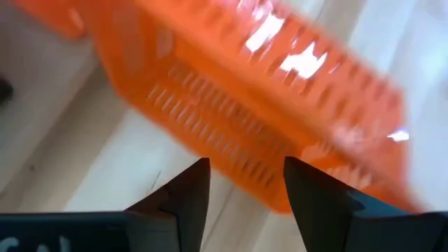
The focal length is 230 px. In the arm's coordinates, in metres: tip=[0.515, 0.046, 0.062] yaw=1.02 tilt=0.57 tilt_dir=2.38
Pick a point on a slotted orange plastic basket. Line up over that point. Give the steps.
Slotted orange plastic basket: pixel (244, 105)
Going straight down, the gripper lands at: (229, 171)
Offset right in the picture ≈ 0.010 m
Offset up in the picture ≈ 0.048 m
Picture right, in the arm's axes = (cos(yaw), sin(yaw)) = (cos(1.02), sin(1.02)) = (0.523, 0.852)
Picture up, in the arm's axes = (-sin(yaw), cos(yaw)) = (-0.852, 0.523)
Move = offset right × picture right + offset up × picture up = 0.010 × (0.523, 0.852) + 0.048 × (-0.852, 0.523) = (-0.036, 0.034) m
New position = tip + move = (0.515, 0.046) + (-0.036, 0.034) = (0.479, 0.080) m
Length of the move = √((-0.036)² + 0.034²) = 0.050 m
Lined up already (within 0.02 m)? 0.050 ≥ 0.02, so no
